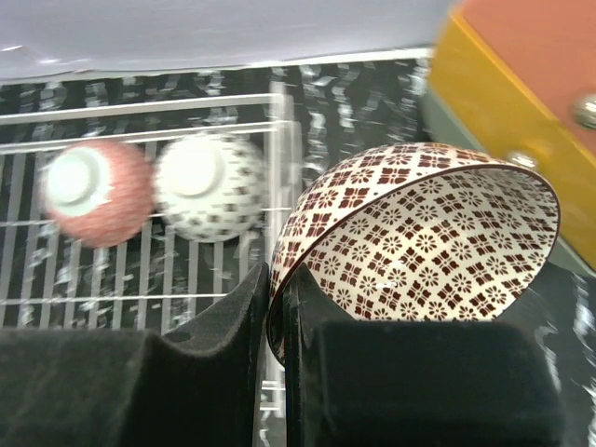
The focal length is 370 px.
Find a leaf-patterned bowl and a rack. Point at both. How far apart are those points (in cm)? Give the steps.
Leaf-patterned bowl: at (421, 230), depth: about 18.0 cm
Rack: at (143, 283), depth: about 41.8 cm
Gap across the image: about 24.6 cm
Depth gap = 41.8 - 18.0 = 23.8 cm
Straight-line distance = sqrt(gap across the image^2 + depth gap^2) = sqrt(24.6^2 + 23.8^2) = 34.2 cm
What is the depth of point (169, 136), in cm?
43.7
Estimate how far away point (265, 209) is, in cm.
39.3
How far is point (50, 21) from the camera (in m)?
0.41
